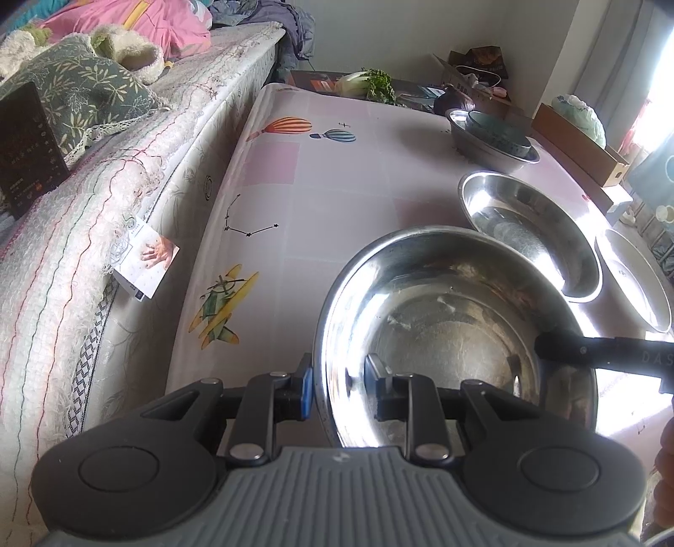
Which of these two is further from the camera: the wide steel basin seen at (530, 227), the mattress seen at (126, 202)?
the wide steel basin
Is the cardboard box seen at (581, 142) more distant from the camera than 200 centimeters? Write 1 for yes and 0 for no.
0
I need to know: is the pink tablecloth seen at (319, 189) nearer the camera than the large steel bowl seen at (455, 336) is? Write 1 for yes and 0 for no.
0
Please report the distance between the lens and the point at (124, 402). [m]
0.215 meters
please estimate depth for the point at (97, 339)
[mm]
199 millimeters
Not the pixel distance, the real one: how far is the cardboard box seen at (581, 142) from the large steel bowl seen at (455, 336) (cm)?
113.2 centimeters
